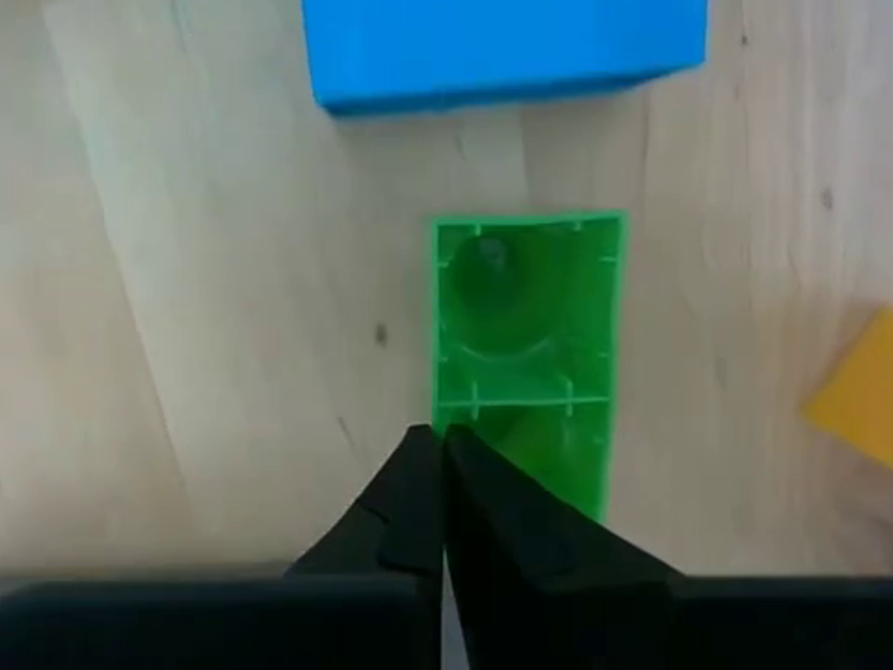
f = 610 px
Input: Determine whether the green brick at (531, 335) lies to the left or right of the gripper fingers in image coordinates.
Output: right
Input: Using the blue brick at (503, 47) as the anchor, which vertical direction in the image is the green brick at (531, 335)? Answer up or down.
Output: down
